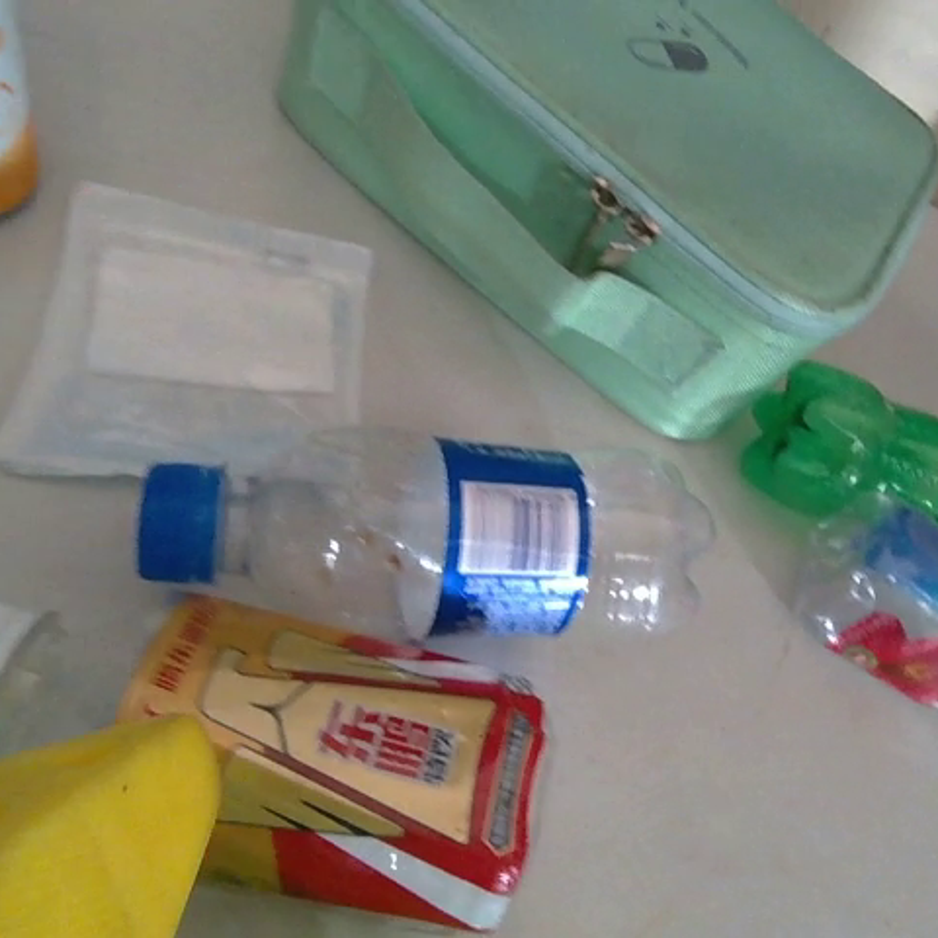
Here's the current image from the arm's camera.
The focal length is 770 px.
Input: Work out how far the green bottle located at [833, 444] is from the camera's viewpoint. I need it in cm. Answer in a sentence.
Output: It's 30.0 cm away.
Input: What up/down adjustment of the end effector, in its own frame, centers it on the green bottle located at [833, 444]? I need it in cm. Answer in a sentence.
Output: It's 5.0 cm down in the gripper's frame.
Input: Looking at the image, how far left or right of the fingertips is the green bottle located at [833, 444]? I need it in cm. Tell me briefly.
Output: 9.4 cm right.
